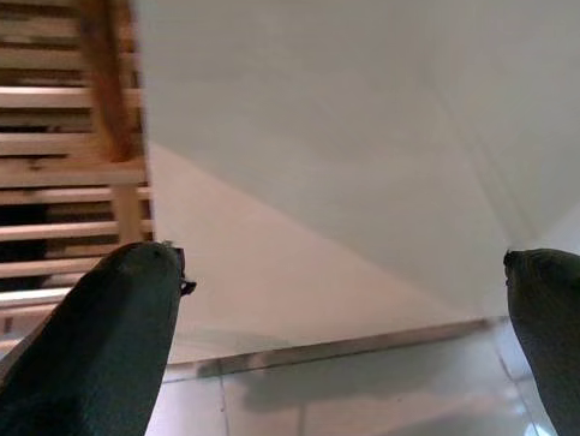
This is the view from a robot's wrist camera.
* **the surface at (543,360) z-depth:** 3.4 inches
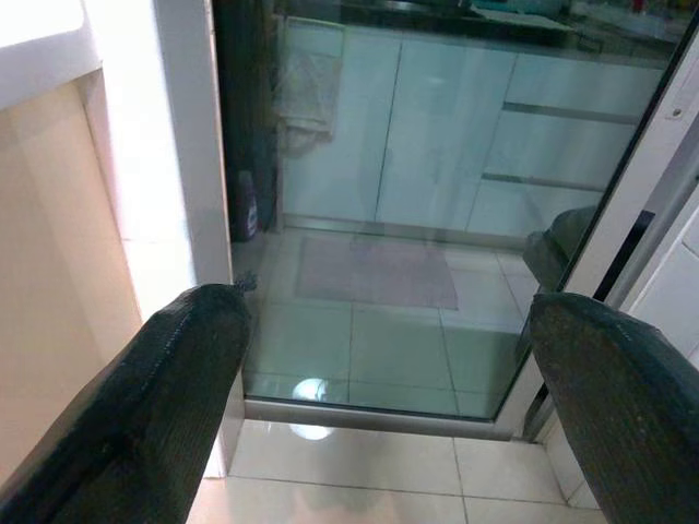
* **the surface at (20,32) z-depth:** 12.7 inches
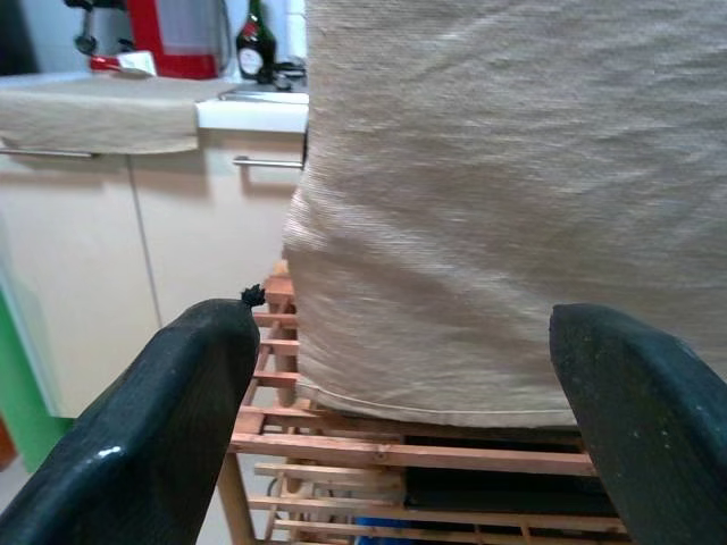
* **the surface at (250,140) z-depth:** 29.5 inches
